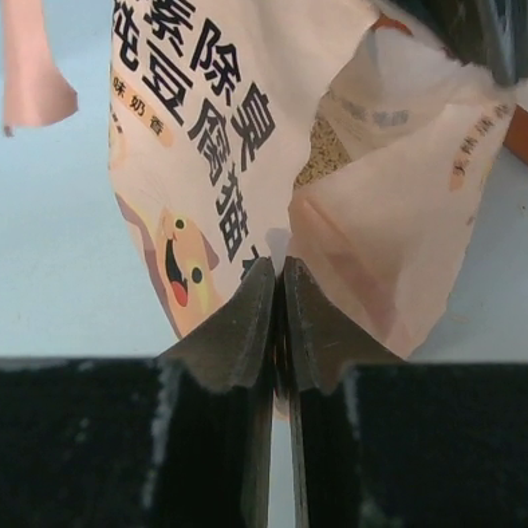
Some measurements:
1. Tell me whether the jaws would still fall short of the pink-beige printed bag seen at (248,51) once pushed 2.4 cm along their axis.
Yes.
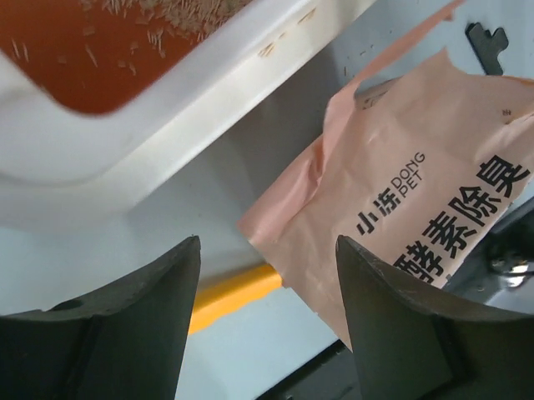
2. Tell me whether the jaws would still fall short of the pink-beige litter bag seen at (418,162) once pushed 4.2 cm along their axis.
Yes.
